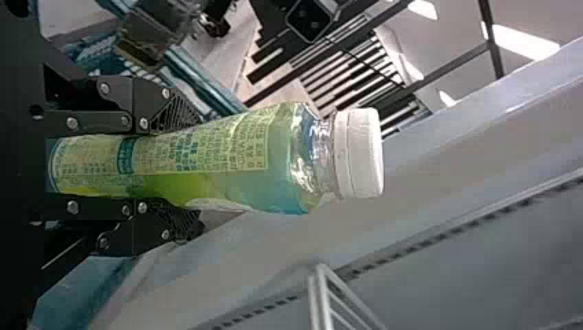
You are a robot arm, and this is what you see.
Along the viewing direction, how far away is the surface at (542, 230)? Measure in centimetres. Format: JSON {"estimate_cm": 26.9}
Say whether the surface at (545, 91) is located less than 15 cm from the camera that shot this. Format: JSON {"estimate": false}
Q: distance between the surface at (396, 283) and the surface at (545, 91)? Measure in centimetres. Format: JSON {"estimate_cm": 21.1}
